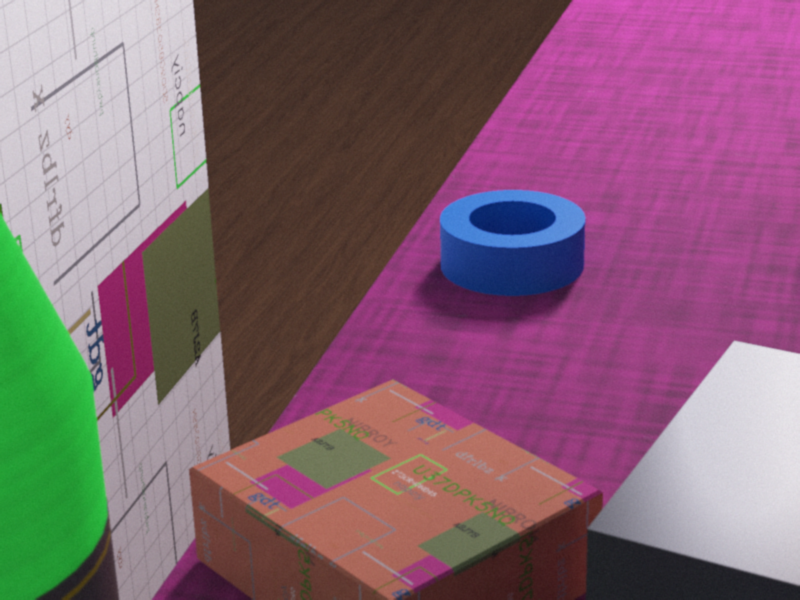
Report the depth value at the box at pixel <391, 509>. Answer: 43.4 centimeters
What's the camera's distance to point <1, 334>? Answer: 25.0 centimeters
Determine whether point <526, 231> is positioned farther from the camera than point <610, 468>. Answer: Yes
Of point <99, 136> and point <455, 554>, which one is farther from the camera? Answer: Point <99, 136>
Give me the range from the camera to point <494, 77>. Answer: 359.0 centimeters
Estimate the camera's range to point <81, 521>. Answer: 26.6 centimeters
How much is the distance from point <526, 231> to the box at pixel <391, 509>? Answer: 23.1 centimeters
